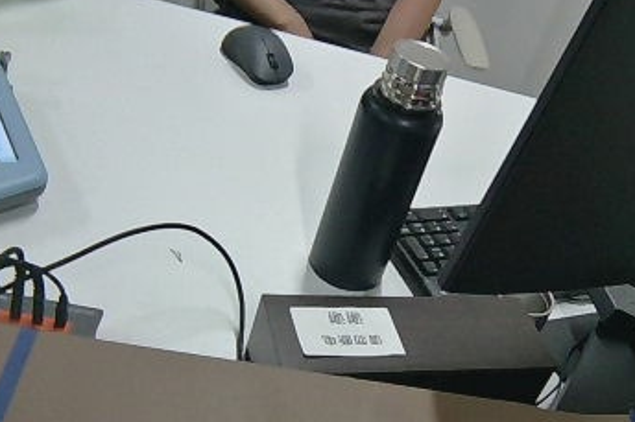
Jaw opening for the black bottle (millimetres)? Digits only.
=> 66
What distance separates the black bottle at (x=399, y=117) from the mouse at (x=255, y=48) (millimetres)? Digits only.
=> 412
Estimate the camera's range to the black bottle. (in millimetres) Digits only.
=> 664
Give the depth of the mouse relative to the camera. (in millimetres) Digits only.
=> 1009
